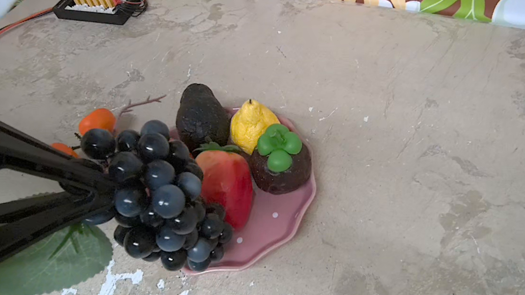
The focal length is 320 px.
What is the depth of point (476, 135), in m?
0.374
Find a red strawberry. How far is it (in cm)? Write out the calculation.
Pixel: (226, 184)
Opposite edges: (221, 151), (233, 228)
Apparent span = sqrt((233 - 221)^2 + (228 - 151)^2) = 78 px
True span ≈ 7.2 cm
Depth = focal length * true span / apparent span = 320 * 7.2 / 78 = 29.5 cm
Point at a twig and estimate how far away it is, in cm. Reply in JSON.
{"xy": [147, 101], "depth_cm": 44.9}
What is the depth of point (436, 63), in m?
0.443
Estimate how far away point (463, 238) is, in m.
0.313
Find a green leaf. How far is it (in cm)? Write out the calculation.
Pixel: (49, 258)
Opposite edges: (39, 241), (63, 289)
Apparent span = sqrt((63 - 39)^2 + (289 - 241)^2) = 54 px
True span ≈ 2.8 cm
Depth = focal length * true span / apparent span = 320 * 2.8 / 54 = 16.6 cm
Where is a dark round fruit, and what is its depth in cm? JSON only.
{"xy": [281, 166], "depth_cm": 29.7}
